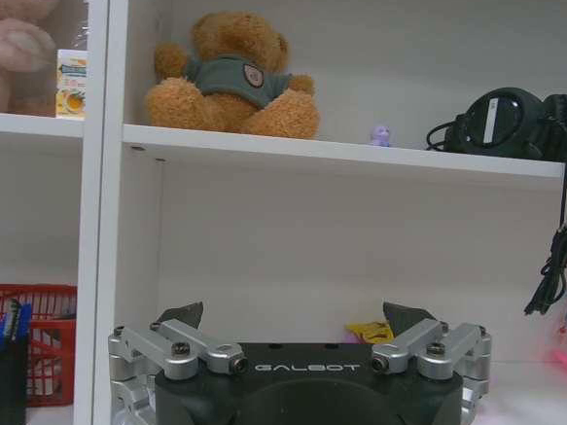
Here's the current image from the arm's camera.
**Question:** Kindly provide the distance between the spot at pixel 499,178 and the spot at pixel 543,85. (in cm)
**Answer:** 31.2 centimetres

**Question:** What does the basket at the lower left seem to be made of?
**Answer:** The basket seems to be made of plastic.

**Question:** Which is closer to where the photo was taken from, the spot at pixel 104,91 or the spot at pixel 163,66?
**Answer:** the spot at pixel 104,91

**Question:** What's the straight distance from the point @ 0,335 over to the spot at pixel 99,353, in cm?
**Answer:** 10.1 centimetres

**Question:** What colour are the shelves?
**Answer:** The shelves are white.

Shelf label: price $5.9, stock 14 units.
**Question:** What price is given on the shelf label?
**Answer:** $5.9

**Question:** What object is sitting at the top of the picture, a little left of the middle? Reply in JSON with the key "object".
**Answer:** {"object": "teddy bear"}

